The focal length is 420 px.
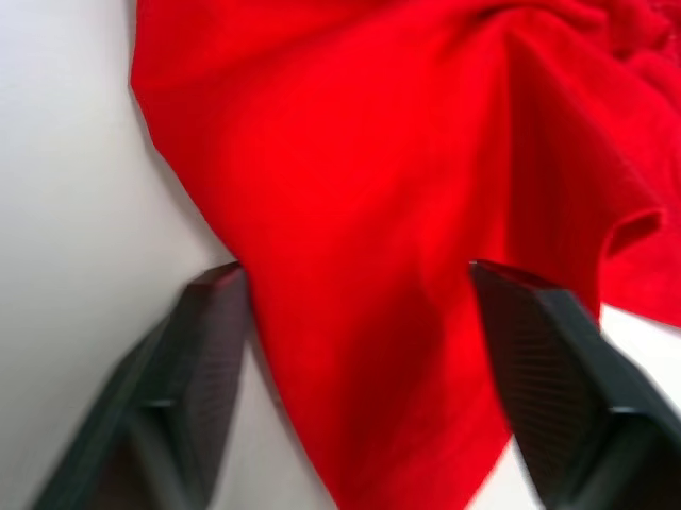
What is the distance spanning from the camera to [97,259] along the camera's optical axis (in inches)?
3.31

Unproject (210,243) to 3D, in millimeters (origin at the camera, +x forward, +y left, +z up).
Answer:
(91, 29, 2)

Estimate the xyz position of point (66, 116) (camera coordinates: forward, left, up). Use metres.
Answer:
(0.091, 0.061, 0.030)

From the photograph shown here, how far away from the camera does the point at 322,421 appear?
9.1 centimetres

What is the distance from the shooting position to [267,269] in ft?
0.30

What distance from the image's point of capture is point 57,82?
0.302 feet

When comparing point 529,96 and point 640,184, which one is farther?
point 529,96

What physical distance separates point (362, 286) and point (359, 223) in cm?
1.6

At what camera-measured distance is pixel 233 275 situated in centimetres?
8.8

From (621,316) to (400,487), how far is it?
0.11 metres

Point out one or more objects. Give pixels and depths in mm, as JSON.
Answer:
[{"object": "red cloth", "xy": [372, 213], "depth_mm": 108}]

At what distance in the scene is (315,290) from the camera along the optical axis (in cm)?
9.5

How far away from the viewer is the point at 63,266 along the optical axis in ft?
0.27

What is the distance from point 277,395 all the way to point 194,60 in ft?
0.26

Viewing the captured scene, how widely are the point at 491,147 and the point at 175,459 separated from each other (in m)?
0.13

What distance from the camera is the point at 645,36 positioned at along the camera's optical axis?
19.4 cm

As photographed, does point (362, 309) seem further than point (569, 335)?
Yes

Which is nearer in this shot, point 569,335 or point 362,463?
point 569,335
